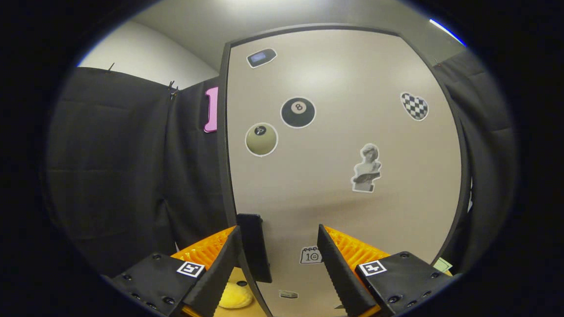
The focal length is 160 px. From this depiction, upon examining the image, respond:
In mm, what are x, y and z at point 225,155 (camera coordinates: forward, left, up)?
(223, 85, 6)

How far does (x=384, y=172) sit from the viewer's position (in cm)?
16.4

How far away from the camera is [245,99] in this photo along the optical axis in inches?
8.70

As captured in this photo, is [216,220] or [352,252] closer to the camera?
[352,252]

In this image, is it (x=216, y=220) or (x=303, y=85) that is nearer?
(x=303, y=85)

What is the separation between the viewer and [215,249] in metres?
0.089

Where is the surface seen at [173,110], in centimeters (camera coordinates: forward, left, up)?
(77.5, 68.0, 35.5)

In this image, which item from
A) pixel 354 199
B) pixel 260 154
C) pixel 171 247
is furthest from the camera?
pixel 171 247

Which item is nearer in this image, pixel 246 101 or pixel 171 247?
pixel 246 101

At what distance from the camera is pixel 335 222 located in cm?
17.8

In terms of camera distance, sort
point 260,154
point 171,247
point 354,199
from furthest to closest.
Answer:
point 171,247 > point 260,154 > point 354,199

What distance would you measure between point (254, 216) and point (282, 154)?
0.095 m

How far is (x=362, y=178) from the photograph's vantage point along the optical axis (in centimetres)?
17.2

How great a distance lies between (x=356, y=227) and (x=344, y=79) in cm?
22.7

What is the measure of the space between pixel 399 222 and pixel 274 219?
0.177 m

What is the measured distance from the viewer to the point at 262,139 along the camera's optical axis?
0.209 m

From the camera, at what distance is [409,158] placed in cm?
15.3

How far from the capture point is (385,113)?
16.5cm

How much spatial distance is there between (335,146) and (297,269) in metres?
0.214

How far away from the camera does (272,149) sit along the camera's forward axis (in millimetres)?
205

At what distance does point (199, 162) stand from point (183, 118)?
0.336 m

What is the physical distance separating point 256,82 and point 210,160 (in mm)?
656

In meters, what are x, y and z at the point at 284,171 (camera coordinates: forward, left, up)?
(0.199, -0.004, -0.019)
